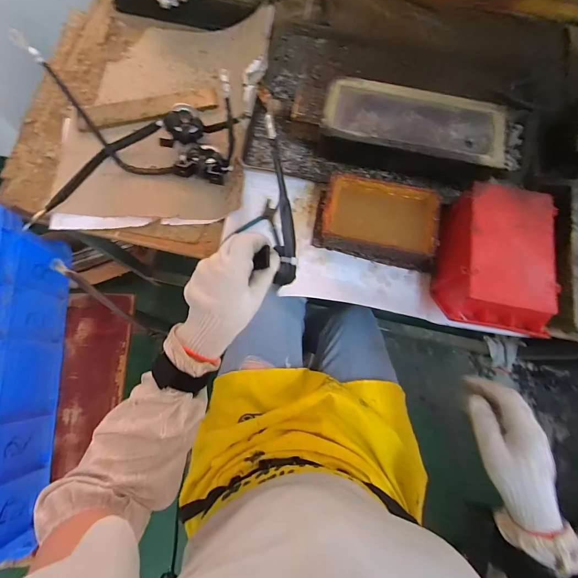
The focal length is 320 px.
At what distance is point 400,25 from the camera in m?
0.770

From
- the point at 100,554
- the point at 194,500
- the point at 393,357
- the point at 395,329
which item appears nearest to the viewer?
the point at 100,554

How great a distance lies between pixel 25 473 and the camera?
0.570 meters

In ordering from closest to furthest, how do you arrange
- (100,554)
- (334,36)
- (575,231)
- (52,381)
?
(100,554) → (575,231) → (52,381) → (334,36)

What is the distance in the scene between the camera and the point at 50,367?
25.29 inches

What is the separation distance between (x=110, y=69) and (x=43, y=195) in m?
0.336

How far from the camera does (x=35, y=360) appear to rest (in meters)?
0.601

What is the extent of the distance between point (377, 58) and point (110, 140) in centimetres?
64.9

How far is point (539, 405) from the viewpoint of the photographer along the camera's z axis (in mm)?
1538

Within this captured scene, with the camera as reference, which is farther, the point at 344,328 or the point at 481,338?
the point at 481,338

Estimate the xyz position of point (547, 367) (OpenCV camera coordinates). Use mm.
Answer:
(1224, 369, 1488)

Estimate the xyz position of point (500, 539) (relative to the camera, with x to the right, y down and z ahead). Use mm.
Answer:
(235, 277, 353)

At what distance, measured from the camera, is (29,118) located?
2.220 feet

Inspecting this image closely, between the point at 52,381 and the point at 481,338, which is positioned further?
the point at 481,338

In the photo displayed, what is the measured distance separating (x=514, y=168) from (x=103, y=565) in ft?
2.531

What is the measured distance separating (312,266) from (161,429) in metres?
0.377

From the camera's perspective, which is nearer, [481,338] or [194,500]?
[194,500]

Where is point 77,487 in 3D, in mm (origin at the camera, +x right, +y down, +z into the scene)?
(-192, 181, 294)

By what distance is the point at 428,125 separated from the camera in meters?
0.561

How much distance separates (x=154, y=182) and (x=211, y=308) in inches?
19.54

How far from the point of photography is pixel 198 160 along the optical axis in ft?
2.060

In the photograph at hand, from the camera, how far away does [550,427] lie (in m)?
1.532

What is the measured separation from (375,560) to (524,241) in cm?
50.1
